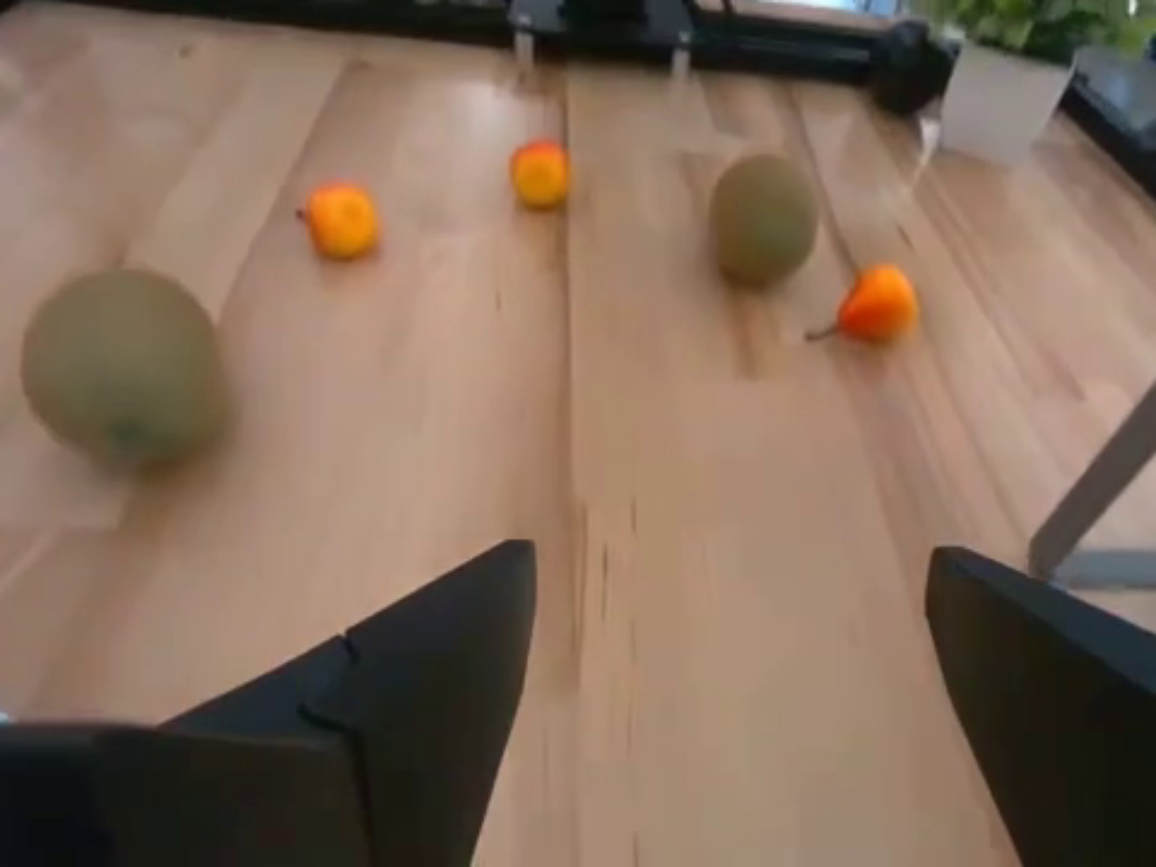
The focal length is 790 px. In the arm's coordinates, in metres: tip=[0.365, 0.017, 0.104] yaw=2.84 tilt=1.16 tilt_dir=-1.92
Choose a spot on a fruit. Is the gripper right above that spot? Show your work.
Fruit: pixel (121, 357)
Going straight down, the gripper lands at: (655, 866)
Gap right in the image ≈ -0.164 m
Gap up in the image ≈ 0.112 m
Image right, in the arm's axes = (cos(yaw), sin(yaw)) = (cos(2.84), sin(2.84)) = (-0.955, 0.297)
Image up, in the arm's axes = (-sin(yaw), cos(yaw)) = (-0.297, -0.955)
Move = gap right × image right + gap up × image up = -0.164 × (-0.955, 0.297) + 0.112 × (-0.297, -0.955) = (0.123, -0.156) m
Goal = tip + move = (0.365, 0.017) + (0.123, -0.156) = (0.488, -0.139) m
Distance to move = √(0.123² + (-0.156)²) = 0.199 m
Lined up (within 0.02 m)? 0.199 ≥ 0.02, so no
